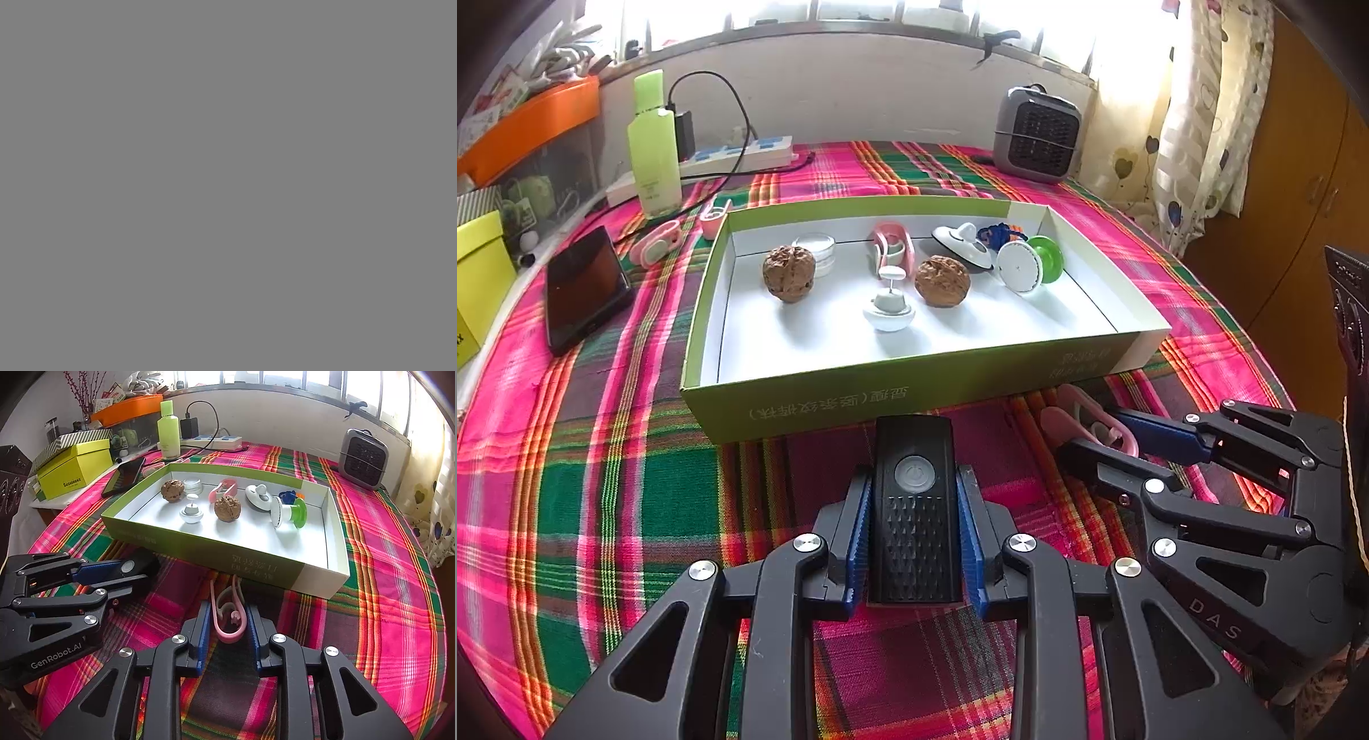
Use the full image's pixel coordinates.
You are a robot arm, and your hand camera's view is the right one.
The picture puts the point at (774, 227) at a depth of 198 millimeters.
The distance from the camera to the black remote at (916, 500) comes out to 104 millimeters.
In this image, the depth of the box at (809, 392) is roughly 116 millimeters.
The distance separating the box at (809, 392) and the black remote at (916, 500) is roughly 50 millimeters.
